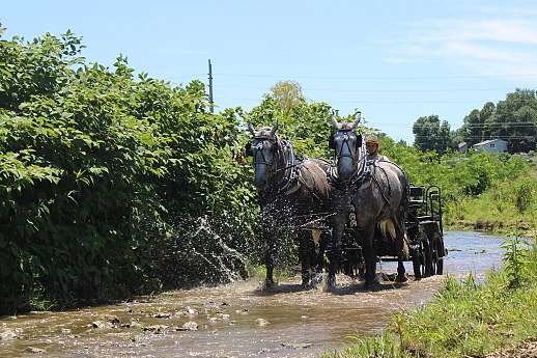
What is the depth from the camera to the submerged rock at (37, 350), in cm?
906.2
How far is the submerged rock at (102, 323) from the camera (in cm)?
1069.5
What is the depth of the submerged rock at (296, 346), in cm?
918.0
